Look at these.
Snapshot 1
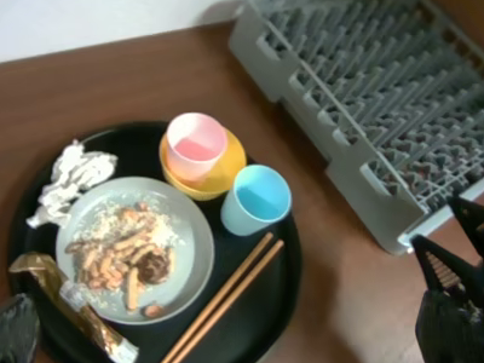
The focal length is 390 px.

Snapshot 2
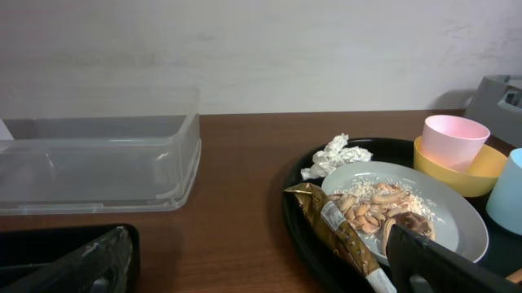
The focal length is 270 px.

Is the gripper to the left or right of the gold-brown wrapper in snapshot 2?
Left.
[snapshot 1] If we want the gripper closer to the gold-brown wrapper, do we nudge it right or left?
Left.
